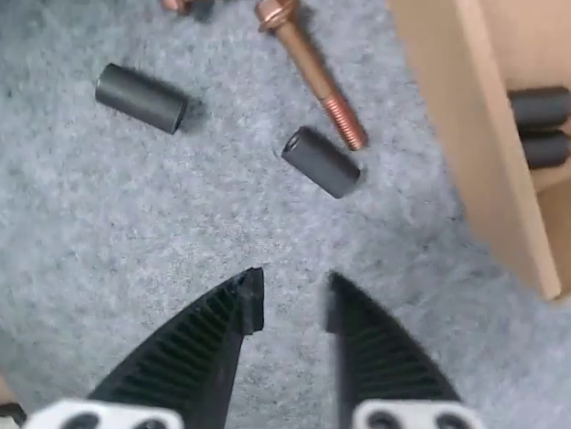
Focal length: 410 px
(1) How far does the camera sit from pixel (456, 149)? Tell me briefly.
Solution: Close to 184 mm.
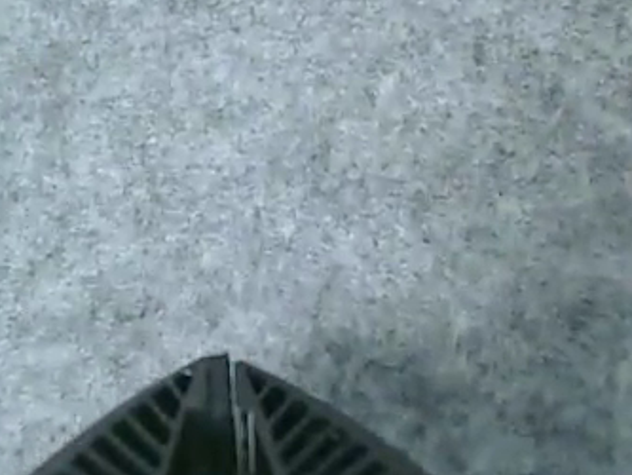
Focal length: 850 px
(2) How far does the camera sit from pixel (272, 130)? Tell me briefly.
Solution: Close to 195 mm.
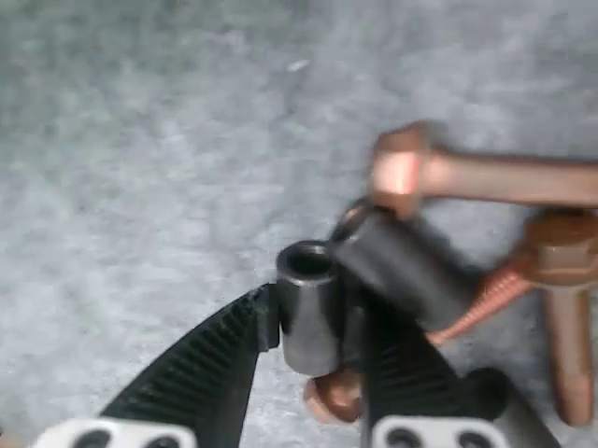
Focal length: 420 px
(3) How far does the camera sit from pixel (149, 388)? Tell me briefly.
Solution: Close to 86 mm.
